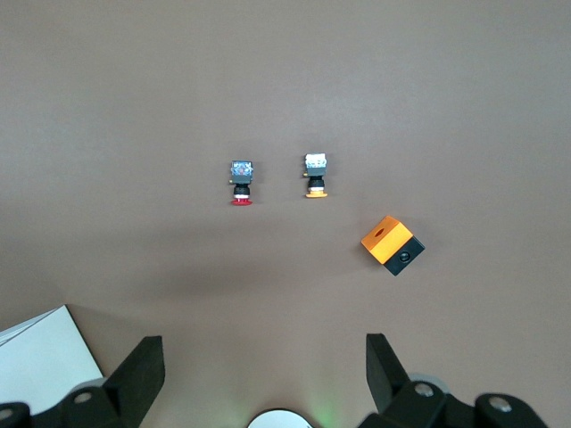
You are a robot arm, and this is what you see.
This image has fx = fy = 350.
The point at (490, 154) — depth? I'd estimate 62.9 centimetres.
camera to the point at (62, 239) distance pls Its depth is about 65.1 centimetres.
How far is the point at (305, 99) to the point at (490, 154)? approx 35.3 centimetres
Is the point at (162, 99) in excess of 40 centimetres from the lens? (yes/no) Yes.
how far away is the point at (293, 41) from the camera in this shot Close to 59.4 centimetres.
depth of the point at (305, 99) It's 61.1 centimetres away.
